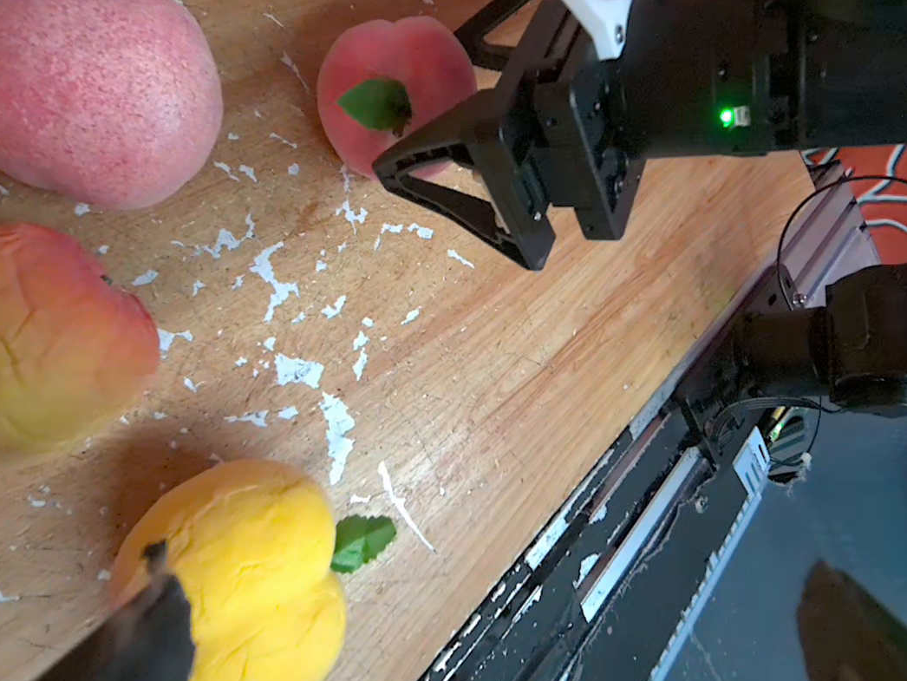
> how far the leaf @ column 366, row 534 from gripper fingers
Use mm.
Around 137 mm.
> In this picture, how far from the camera is the yellow-orange peach @ column 8, row 353 (mm)?
Around 157 mm.
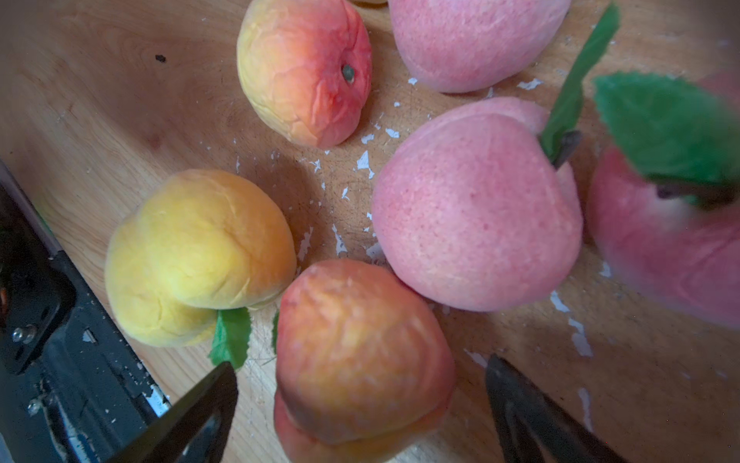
> how far the orange-red peach @ column 366, row 365 from gripper fingers
Use mm.
Around 20 mm.
> In this picture, how far from the camera is the leaf @ column 232, row 335 (mm)?
Around 107 mm.
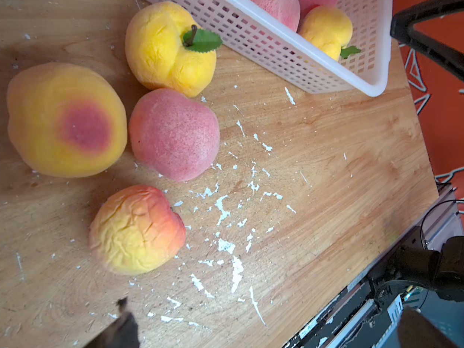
> how far the yellow-orange peach @ column 67, row 109 from gripper fingers
Use mm.
Around 174 mm.
> In this picture, how far from the camera is the leaf @ column 200, row 39 (mm)?
Around 220 mm.
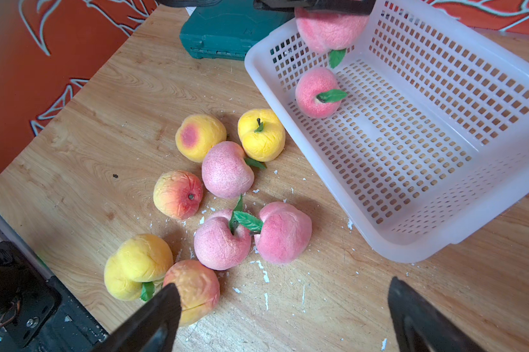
> how far the basket @ column 452, row 127 from gripper fingers
Use mm.
Around 371 mm.
> In this picture, how far from the camera is the pink peach @ column 221, row 248 (mm)?
Around 265 mm.
